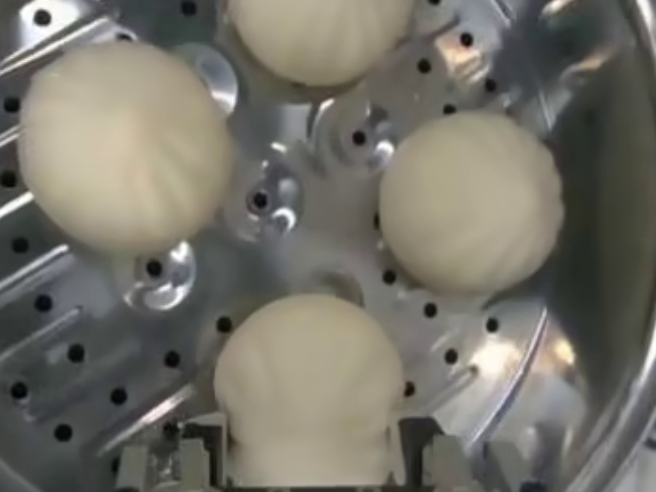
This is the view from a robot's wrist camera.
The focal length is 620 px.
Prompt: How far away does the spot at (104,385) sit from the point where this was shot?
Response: Approx. 23.2 centimeters

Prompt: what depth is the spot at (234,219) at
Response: Approx. 24.9 centimeters

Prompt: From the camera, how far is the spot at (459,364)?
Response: Approx. 26.2 centimeters

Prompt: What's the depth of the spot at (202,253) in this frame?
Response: Approx. 24.6 centimeters

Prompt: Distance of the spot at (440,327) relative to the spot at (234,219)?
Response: Approx. 9.6 centimeters

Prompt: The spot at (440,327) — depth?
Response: Approx. 26.1 centimeters

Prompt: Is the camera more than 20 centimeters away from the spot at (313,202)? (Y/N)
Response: Y

